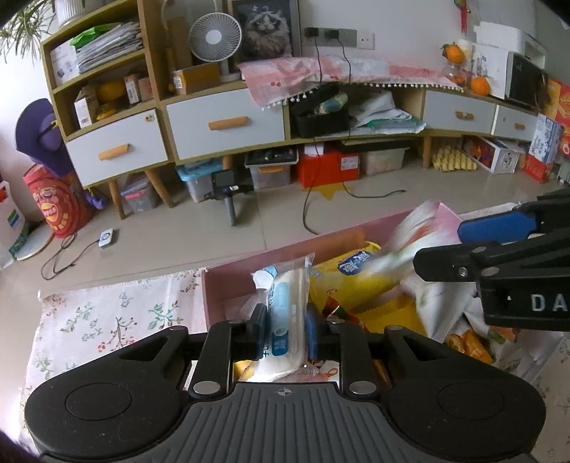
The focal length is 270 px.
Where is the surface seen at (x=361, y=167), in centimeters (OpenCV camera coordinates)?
(30.4, -31.9, 102.2)

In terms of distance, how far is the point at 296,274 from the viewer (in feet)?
0.507

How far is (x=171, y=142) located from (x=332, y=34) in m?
0.755

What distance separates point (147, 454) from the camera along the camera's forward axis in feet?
0.112

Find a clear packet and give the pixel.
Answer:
(286, 312)

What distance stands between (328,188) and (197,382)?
956mm

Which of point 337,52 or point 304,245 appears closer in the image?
point 304,245

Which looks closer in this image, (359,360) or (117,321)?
(359,360)

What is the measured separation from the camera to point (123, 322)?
22.2 cm

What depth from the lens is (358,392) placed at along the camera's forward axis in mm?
57

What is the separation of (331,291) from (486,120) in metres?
1.295

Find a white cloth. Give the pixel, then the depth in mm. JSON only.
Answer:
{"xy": [107, 321], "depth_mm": 221}

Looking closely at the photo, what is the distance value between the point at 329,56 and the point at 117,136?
2.507ft

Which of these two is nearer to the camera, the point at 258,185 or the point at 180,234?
the point at 180,234

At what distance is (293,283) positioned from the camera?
15.1 cm

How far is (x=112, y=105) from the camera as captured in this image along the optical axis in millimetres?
702

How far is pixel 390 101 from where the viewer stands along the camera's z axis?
84.9cm

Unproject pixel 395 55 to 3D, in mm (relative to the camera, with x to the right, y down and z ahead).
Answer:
(496, -863, 899)

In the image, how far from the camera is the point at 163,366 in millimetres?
66
